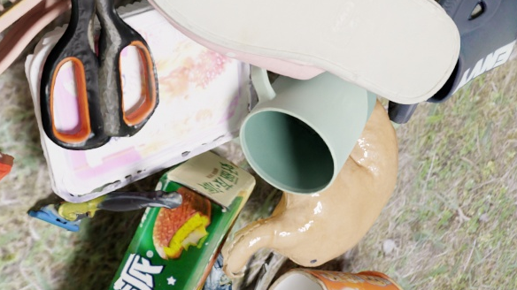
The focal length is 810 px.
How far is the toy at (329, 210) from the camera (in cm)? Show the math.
Edges: (229, 276), (392, 124)
True size ≈ 20.5 cm
Size in the image = √((392 − 229)² + (276 − 124)²) = 223 px
Depth = focal length × true size ÷ size in the image = 810 × 20.5 ÷ 223 = 74.5 cm
